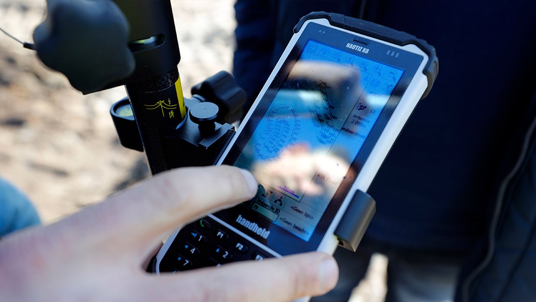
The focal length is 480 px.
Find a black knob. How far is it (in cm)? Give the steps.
Pixel: (223, 95)
Edge pixels: (207, 78), (241, 117)
Apparent size = sqrt((241 - 207)^2 + (117 - 78)^2) = 52 px
Physical size ≈ 2.8 cm
Distance from the camera = focal length * physical size / apparent size = 480 * 2.8 / 52 = 25.8 cm
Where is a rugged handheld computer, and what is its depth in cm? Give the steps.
Pixel: (312, 141)
Edge pixels: (184, 269), (398, 31)
Apparent size = sqrt((398 - 184)^2 + (269 - 31)^2) = 320 px
Physical size ≈ 16.4 cm
Distance from the camera = focal length * physical size / apparent size = 480 * 16.4 / 320 = 24.6 cm
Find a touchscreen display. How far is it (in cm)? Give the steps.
Pixel: (314, 134)
Edge pixels: (261, 234), (356, 55)
Apparent size = sqrt((356 - 261)^2 + (234 - 55)^2) = 203 px
Physical size ≈ 10.4 cm
Distance from the camera = focal length * physical size / apparent size = 480 * 10.4 / 203 = 24.6 cm
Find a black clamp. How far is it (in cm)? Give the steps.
Pixel: (355, 220)
Edge pixels: (344, 247), (367, 193)
Apparent size = sqrt((367 - 344)^2 + (247 - 193)^2) = 59 px
Physical size ≈ 2.7 cm
Distance from the camera = focal length * physical size / apparent size = 480 * 2.7 / 59 = 22.0 cm
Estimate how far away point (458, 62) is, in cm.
31.7
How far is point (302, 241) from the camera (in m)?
0.23
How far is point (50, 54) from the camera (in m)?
0.17
